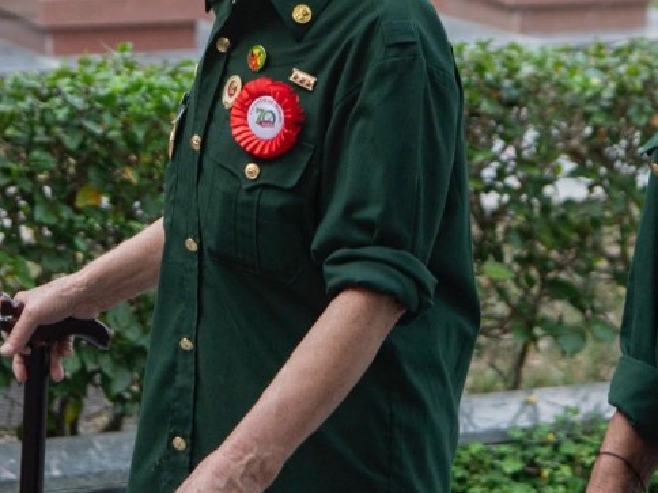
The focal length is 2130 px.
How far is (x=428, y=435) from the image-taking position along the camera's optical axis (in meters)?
2.79

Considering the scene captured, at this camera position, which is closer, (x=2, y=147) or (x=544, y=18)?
(x=2, y=147)

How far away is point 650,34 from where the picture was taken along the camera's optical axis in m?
14.9

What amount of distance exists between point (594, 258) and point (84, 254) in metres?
1.45

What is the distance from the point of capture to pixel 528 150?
5633mm

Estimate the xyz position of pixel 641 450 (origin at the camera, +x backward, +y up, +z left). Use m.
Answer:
(-2.66, -0.25, -0.39)

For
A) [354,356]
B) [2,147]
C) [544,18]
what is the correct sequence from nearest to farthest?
[354,356]
[2,147]
[544,18]

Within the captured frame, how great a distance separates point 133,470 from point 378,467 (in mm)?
366

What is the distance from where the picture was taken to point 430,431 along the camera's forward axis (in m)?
2.80

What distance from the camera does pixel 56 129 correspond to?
500 centimetres

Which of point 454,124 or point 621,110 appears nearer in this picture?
point 454,124

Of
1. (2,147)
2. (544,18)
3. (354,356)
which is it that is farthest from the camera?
(544,18)

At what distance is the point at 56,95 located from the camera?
507cm

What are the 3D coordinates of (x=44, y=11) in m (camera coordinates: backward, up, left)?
(-13.60, 1.51, 1.83)

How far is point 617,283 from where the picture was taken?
5.78 m

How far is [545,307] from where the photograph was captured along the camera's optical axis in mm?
6600

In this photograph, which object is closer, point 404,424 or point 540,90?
point 404,424

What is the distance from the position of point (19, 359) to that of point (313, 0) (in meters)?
0.80

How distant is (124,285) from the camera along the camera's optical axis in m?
3.12

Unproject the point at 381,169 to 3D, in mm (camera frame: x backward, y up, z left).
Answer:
(-2609, 95, -64)

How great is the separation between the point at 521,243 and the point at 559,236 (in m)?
0.11

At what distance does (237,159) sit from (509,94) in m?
2.88

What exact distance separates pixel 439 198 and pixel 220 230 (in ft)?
0.97
